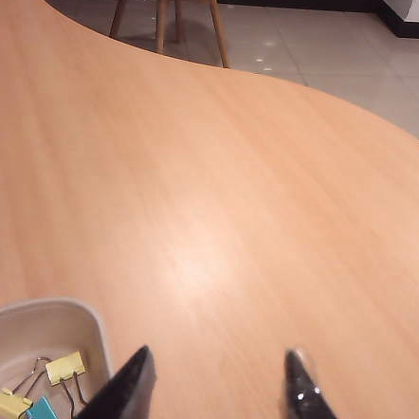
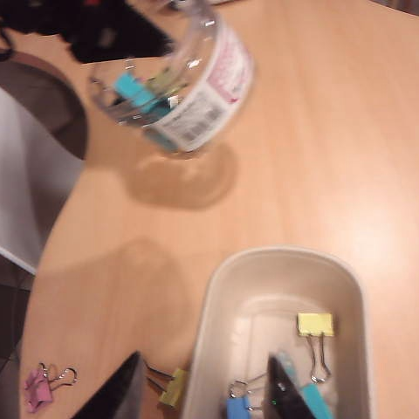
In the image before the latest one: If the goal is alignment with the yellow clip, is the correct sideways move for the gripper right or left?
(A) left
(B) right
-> (A)
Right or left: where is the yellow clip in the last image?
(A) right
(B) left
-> (A)
